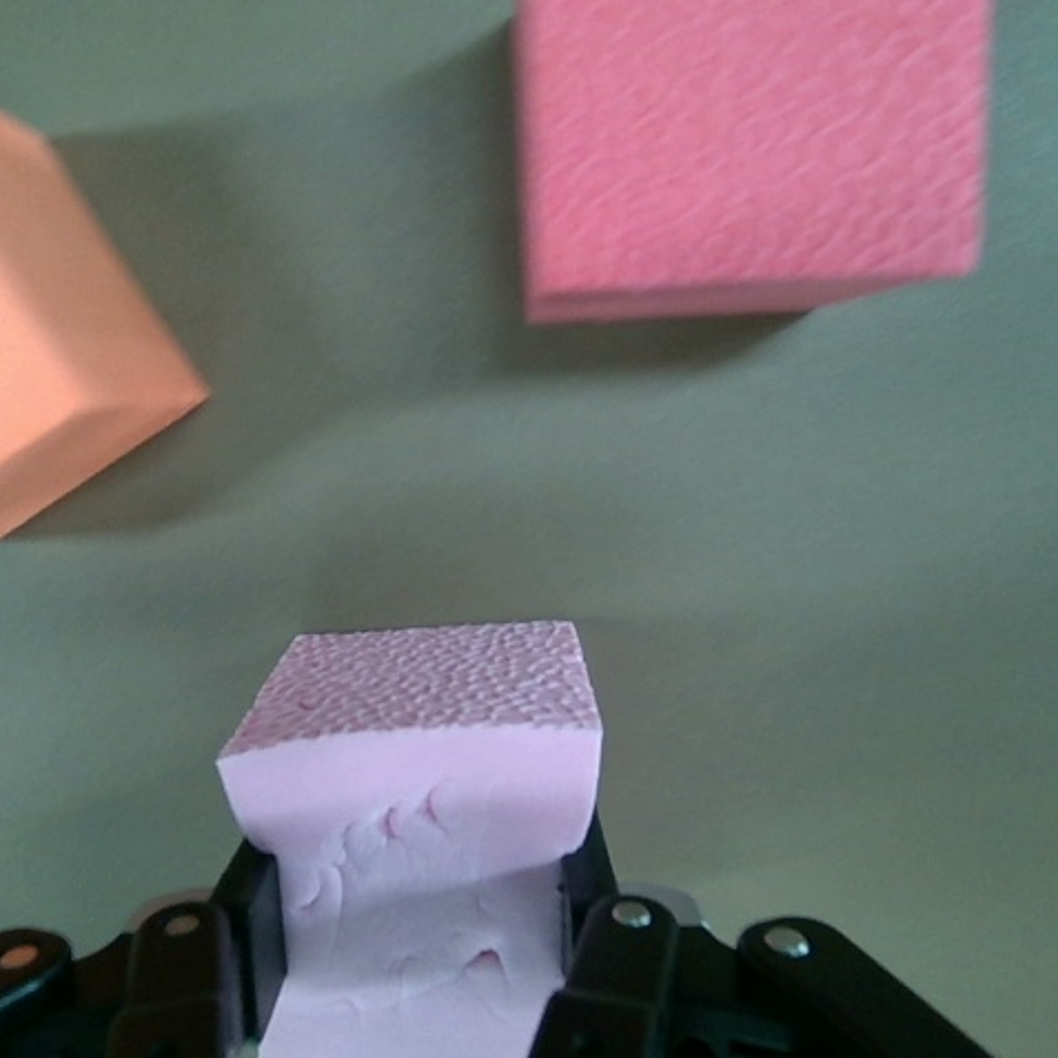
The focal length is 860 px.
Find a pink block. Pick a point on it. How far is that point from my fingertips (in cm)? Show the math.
Where the fingertips would meet: at (427, 841), depth ≈ 16.4 cm
Pink block: at (733, 149), depth ≈ 11.4 cm
Forward = object depth - fingertip depth = 11.4 - 16.4 = -5.0 cm
Right of the fingertips ≈ 4.4 cm
Down from the fingertips ≈ -11.0 cm
Total distance = √(forward² + right² + down²) = √((-5.0)² + 4.4² + (-11.0)²) = 12.9 cm
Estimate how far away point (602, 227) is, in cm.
11.6
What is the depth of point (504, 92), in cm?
16.9
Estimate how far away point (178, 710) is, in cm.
19.2
